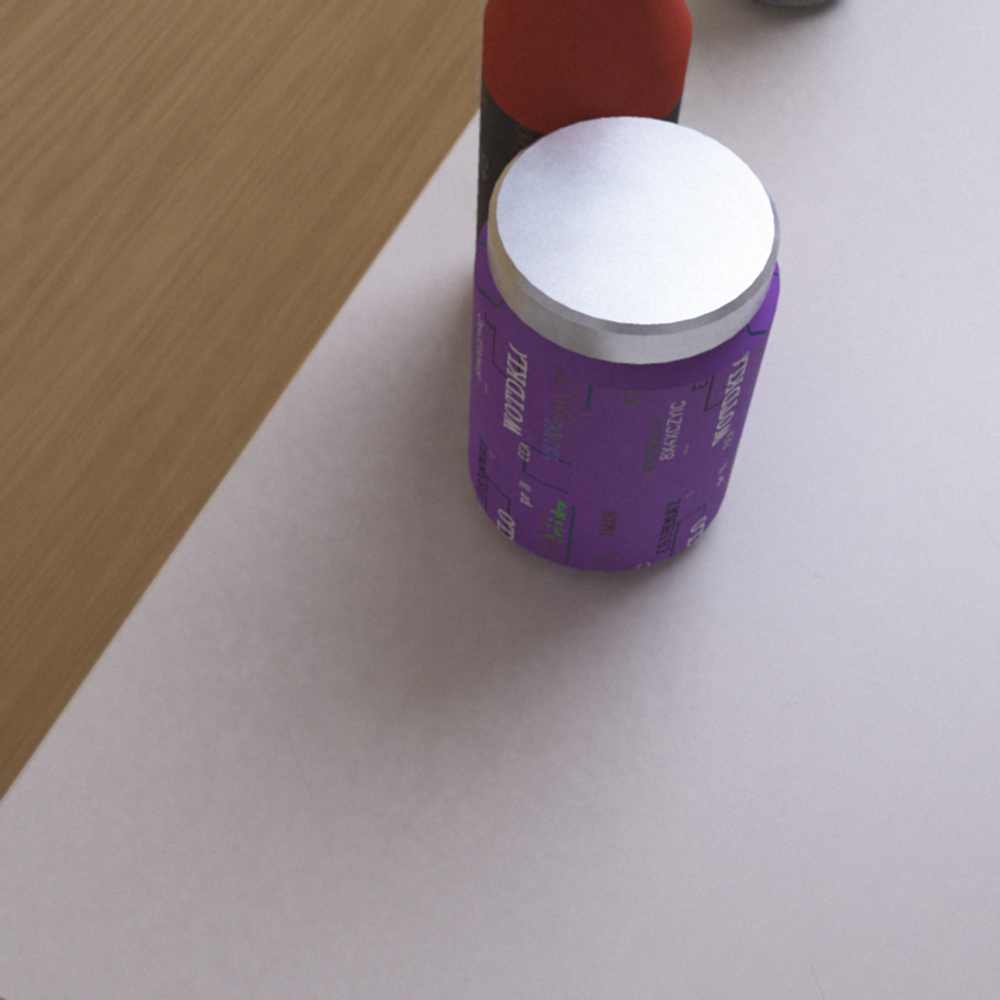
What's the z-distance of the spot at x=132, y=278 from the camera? Approx. 101.8 cm
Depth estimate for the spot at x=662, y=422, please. Approx. 41.9 cm
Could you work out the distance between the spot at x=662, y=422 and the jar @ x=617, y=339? Approx. 3.4 cm
